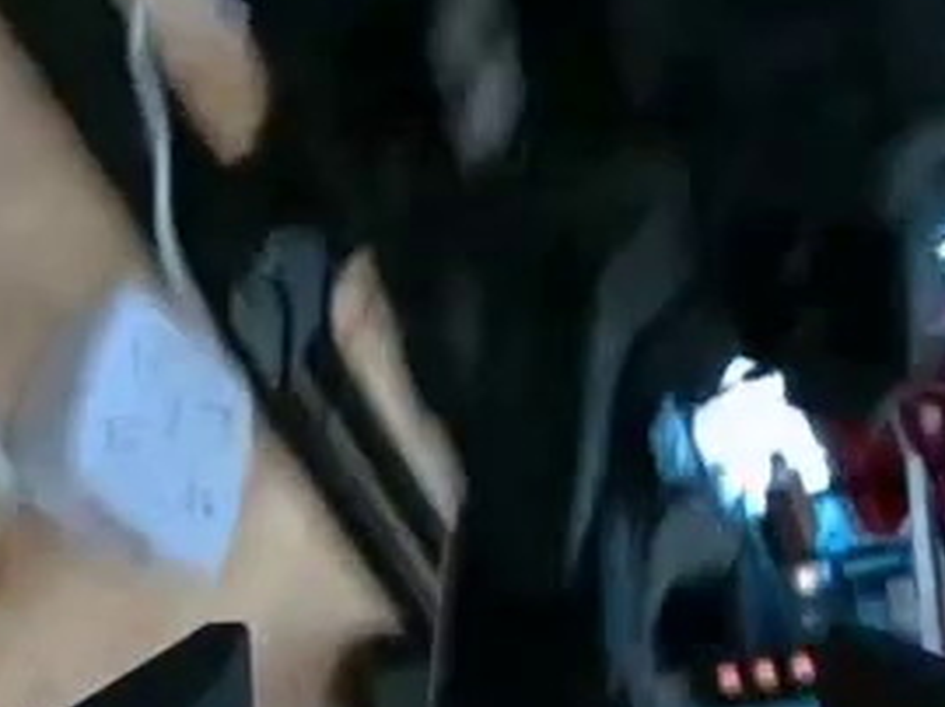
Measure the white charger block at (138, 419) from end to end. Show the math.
Physical size ~ 10.3 cm
Edge pixels: (33, 388), (251, 453)
Size in the image = sqrt((251 - 33)**2 + (453 - 388)**2) = 227 px
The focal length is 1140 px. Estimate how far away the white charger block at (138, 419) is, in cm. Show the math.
Depth = focal length * physical size / size in the image = 1140 * 10.3 / 227 = 51.7 cm
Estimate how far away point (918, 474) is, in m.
4.230
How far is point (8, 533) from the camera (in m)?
0.462
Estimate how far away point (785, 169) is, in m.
0.222
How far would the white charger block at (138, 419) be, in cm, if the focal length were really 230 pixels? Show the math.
Depth = focal length * physical size / size in the image = 230 * 10.3 / 227 = 10.4 cm
